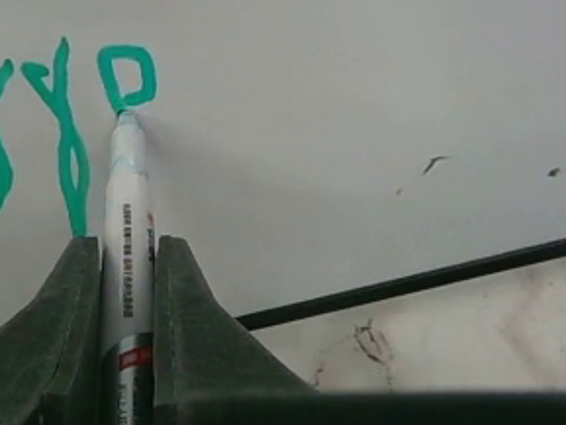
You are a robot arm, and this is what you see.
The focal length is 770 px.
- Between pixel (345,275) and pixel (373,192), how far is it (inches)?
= 1.0
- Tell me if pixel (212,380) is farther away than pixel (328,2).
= No.
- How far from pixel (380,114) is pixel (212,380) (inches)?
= 4.8
